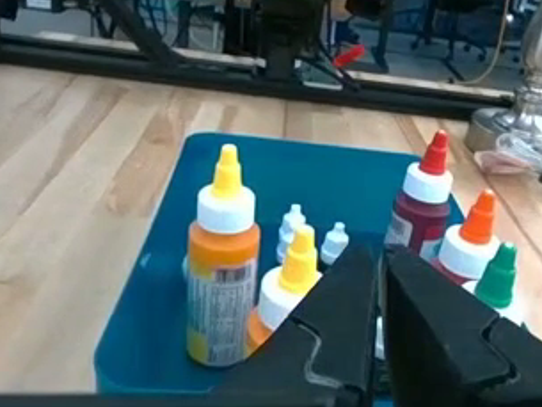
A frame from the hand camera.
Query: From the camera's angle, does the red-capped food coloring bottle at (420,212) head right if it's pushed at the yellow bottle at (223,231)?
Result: no
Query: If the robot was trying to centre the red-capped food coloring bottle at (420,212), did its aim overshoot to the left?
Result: yes
